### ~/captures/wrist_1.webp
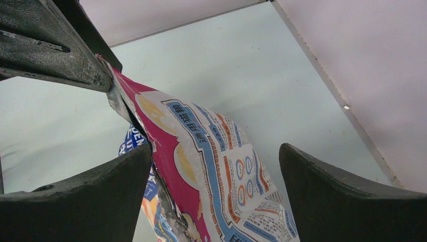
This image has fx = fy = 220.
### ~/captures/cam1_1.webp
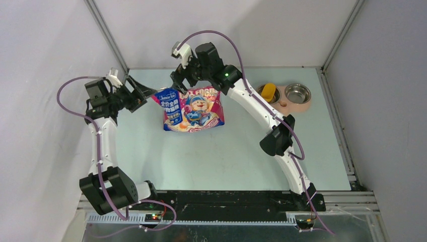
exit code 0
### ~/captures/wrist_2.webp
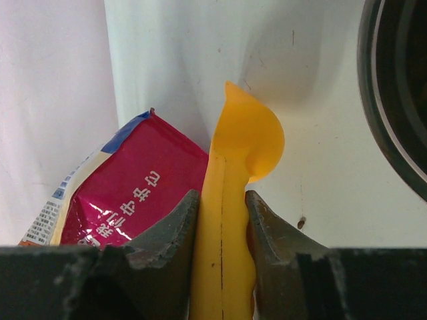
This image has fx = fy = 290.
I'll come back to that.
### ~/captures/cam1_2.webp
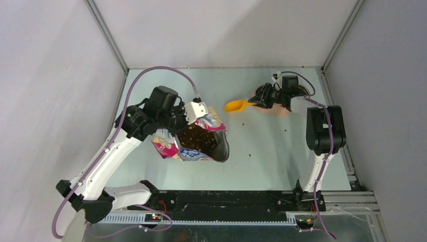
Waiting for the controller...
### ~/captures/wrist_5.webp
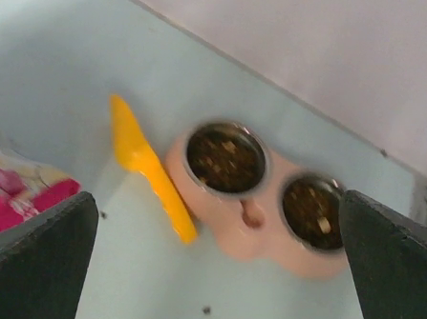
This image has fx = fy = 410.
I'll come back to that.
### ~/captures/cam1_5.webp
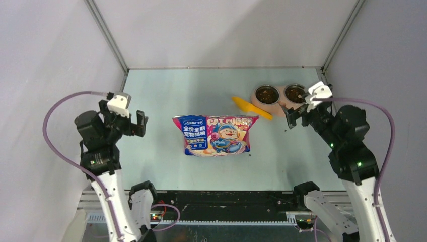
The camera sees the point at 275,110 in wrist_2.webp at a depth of 24.0 cm.
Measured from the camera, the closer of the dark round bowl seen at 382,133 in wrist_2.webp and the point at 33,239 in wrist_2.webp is the dark round bowl seen at 382,133 in wrist_2.webp.
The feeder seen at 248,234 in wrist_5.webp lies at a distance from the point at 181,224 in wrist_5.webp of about 8.6 cm.
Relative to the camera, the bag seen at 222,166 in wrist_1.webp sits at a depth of 22.1 cm.
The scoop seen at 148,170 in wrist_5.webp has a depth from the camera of 54.5 cm.
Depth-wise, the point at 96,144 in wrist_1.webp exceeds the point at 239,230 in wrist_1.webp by 23.3 cm.
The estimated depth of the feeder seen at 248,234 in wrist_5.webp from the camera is 52.6 cm.
